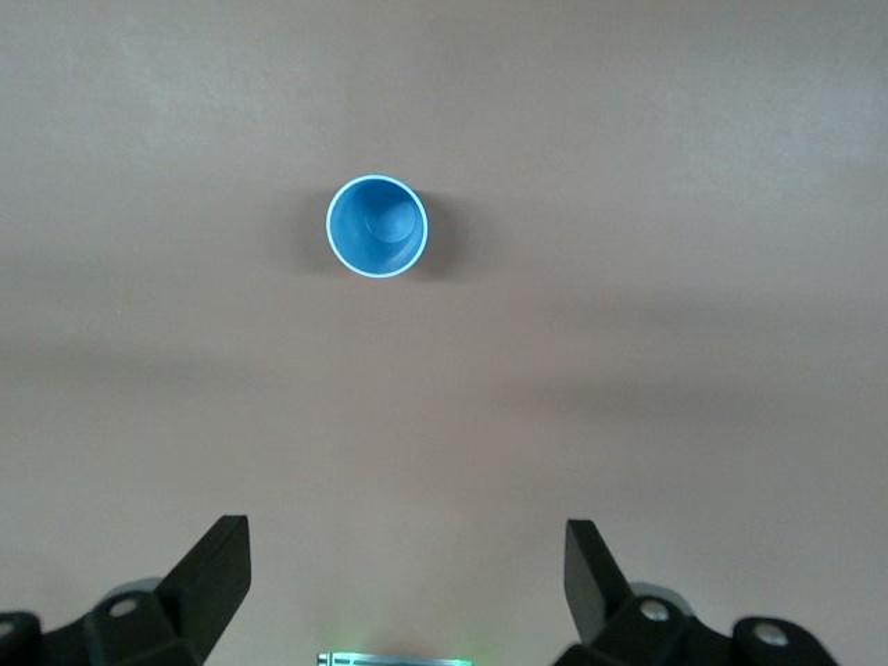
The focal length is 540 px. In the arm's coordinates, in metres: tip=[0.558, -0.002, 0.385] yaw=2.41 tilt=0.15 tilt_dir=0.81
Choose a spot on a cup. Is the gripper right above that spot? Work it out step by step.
Cup: at (378, 226)
Spot straight below the gripper: (433, 295)
Gap right in the image: about -0.052 m
Gap up in the image: about 0.068 m
Image right, in the arm's axes = (cos(yaw), sin(yaw)) = (cos(2.41), sin(2.41)) = (-0.744, 0.668)
Image up, in the arm's axes = (-sin(yaw), cos(yaw)) = (-0.668, -0.744)
Move = gap right * image right + gap up * image up = -0.052 * (-0.744, 0.668) + 0.068 * (-0.668, -0.744) = (-0.007, -0.085) m
Goal = tip + move = (0.558, -0.002) + (-0.007, -0.085) = (0.551, -0.087) m
Length of the move = sqrt((-0.007)^2 + (-0.085)^2) = 0.085 m
Lined up (within 0.02 m)? 0.085 >= 0.02, so no
